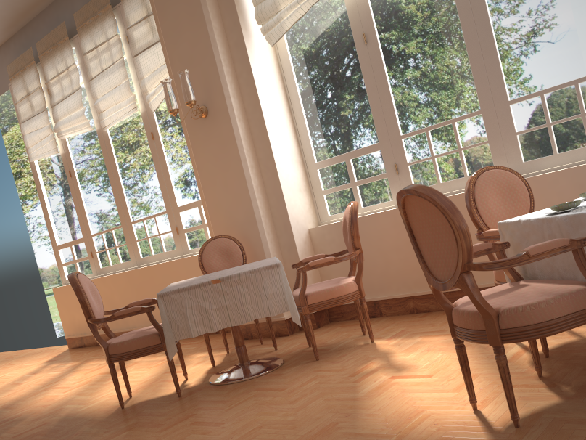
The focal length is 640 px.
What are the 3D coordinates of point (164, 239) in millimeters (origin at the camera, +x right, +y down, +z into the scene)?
(-1355, 212, 6793)

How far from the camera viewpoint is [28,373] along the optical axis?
6807 mm

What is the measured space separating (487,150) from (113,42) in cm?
414

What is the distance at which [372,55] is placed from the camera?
485 cm

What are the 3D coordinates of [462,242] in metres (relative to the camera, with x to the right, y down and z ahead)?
(0.58, 0.08, 2.20)

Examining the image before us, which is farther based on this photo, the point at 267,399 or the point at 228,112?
the point at 228,112

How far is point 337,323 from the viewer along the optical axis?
5201 millimetres

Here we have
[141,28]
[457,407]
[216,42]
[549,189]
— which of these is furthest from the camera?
[141,28]

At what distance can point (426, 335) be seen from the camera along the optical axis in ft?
13.2

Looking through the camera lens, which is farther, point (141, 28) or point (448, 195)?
point (141, 28)

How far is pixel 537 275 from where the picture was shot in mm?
2661

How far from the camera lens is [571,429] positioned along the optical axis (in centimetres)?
214

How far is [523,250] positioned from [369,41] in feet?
9.89

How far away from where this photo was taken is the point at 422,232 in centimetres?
246

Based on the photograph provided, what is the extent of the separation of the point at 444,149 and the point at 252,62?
1689mm

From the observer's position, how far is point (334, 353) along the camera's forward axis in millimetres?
4131

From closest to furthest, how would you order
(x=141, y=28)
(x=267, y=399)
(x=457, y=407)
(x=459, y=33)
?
(x=457, y=407), (x=267, y=399), (x=459, y=33), (x=141, y=28)

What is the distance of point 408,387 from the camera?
3.04m

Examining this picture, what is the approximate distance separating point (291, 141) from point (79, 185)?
340 cm

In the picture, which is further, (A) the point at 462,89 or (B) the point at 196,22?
(B) the point at 196,22

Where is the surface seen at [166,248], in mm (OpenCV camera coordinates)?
(-1342, 305, 6803)

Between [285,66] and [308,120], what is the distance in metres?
0.49

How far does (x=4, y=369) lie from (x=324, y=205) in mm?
4840
